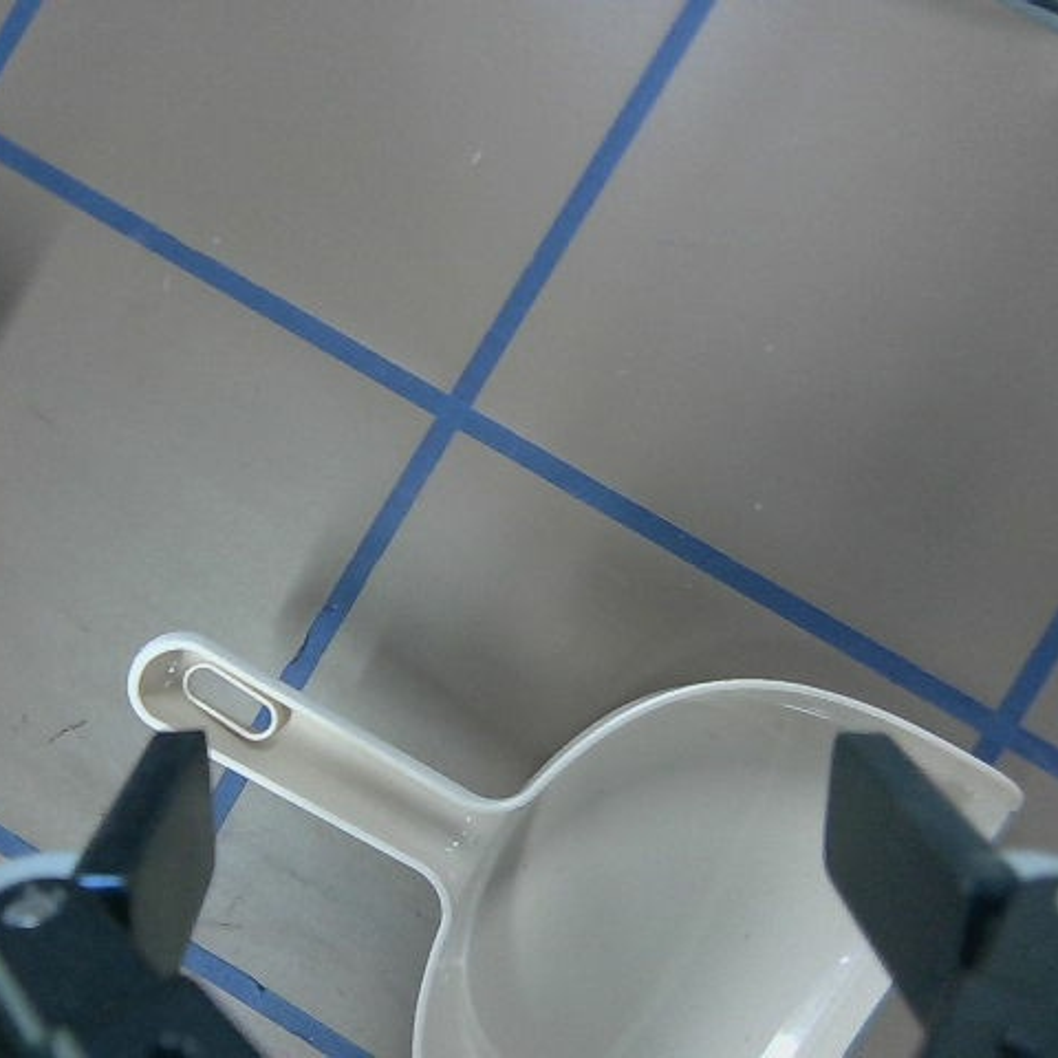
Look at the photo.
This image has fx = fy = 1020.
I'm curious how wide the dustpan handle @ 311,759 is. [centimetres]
3.7 centimetres
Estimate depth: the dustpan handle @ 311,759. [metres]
0.398 metres
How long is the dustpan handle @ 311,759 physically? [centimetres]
14.9 centimetres
